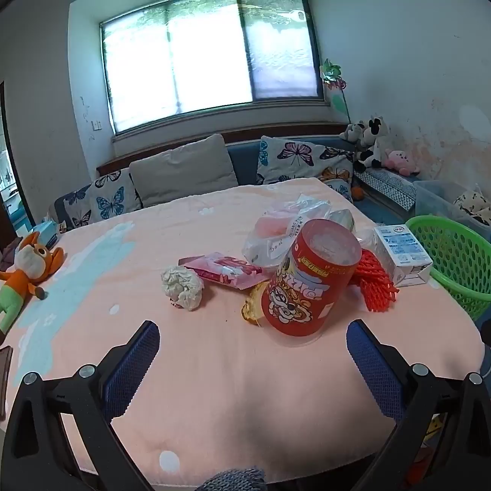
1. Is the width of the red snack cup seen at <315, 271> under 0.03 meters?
nope
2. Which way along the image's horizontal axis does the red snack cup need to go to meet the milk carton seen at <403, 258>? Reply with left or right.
right
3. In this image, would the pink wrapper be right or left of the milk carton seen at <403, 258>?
left
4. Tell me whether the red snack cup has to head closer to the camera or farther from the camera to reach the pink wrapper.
farther
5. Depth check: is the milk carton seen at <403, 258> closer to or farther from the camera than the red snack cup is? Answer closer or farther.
farther
